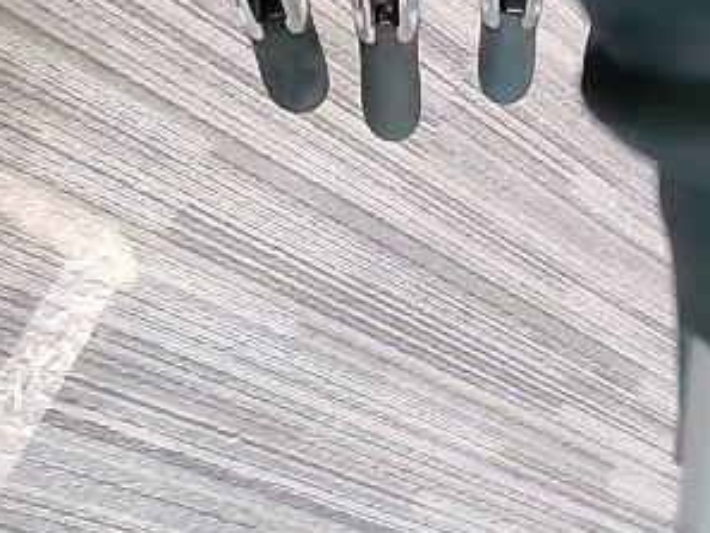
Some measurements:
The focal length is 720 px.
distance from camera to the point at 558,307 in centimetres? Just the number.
71.2

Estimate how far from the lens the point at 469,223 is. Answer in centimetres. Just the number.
66.2

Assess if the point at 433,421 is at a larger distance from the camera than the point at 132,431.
yes

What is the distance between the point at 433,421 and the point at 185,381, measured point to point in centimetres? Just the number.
22.7

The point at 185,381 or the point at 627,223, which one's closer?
point at 185,381

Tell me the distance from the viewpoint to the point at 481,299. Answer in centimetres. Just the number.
67.4

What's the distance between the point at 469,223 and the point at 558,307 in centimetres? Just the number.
13.6

